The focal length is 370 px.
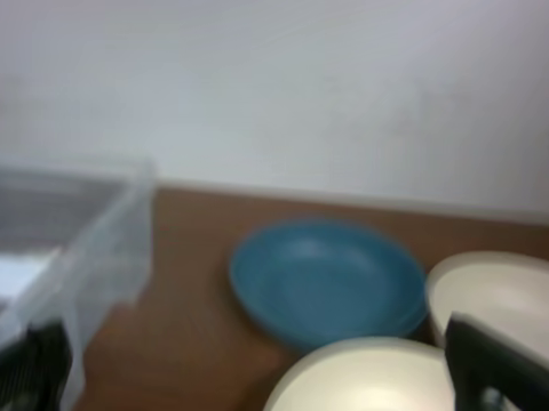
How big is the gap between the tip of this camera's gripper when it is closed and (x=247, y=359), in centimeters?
26.8

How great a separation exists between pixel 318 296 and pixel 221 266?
12.4 cm

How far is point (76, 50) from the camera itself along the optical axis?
57.8 centimetres

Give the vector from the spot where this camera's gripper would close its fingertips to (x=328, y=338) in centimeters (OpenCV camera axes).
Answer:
(5.9, 9.5, 27.0)

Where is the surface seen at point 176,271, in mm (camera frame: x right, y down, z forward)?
(-120, 80, 446)

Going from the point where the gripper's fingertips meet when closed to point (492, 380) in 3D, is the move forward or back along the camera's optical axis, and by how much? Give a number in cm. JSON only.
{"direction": "back", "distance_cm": 1.7}

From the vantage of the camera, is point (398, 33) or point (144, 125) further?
point (144, 125)

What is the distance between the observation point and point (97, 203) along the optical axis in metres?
0.426

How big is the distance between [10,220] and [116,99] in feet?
0.867

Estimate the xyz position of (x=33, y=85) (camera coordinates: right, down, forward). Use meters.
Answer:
(-0.420, -0.211, 0.614)

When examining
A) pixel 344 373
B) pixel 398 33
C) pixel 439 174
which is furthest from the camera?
pixel 439 174

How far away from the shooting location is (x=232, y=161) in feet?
2.072

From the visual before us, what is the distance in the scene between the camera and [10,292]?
0.389m

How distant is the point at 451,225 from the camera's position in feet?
1.931

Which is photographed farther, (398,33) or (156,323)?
(398,33)

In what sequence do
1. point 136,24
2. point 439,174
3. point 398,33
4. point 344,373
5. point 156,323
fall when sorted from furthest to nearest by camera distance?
1. point 439,174
2. point 136,24
3. point 398,33
4. point 156,323
5. point 344,373

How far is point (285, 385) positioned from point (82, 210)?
316 millimetres

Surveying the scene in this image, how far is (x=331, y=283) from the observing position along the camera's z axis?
0.441 metres

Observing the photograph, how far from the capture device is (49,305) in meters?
0.228

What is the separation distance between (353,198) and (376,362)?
366 millimetres

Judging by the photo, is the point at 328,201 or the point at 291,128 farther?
the point at 328,201

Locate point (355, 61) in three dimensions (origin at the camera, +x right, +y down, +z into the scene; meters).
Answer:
(0.114, -0.206, 0.536)

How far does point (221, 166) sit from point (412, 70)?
327 mm

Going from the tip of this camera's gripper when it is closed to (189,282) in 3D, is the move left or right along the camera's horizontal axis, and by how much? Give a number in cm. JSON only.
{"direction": "left", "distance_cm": 9.3}

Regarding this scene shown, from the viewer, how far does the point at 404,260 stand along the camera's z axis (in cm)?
42.7

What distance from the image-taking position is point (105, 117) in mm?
624

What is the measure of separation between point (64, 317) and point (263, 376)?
17.2 centimetres
